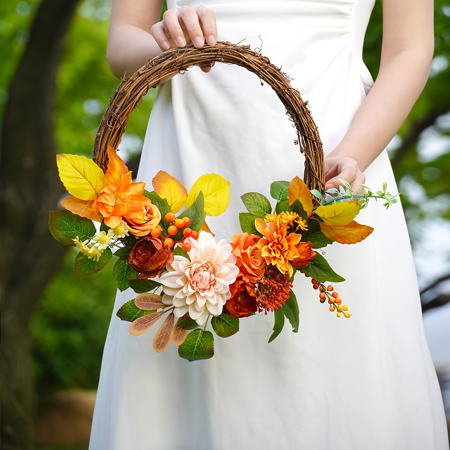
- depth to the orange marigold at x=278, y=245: 108 centimetres.
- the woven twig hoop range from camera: 111 centimetres.
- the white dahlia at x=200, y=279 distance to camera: 105 centimetres.
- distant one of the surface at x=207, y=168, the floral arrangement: The surface at x=207, y=168.
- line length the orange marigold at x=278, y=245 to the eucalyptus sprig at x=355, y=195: 12 centimetres.
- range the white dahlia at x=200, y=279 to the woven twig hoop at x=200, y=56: 30 centimetres.
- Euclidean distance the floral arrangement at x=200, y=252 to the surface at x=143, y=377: 24 centimetres.
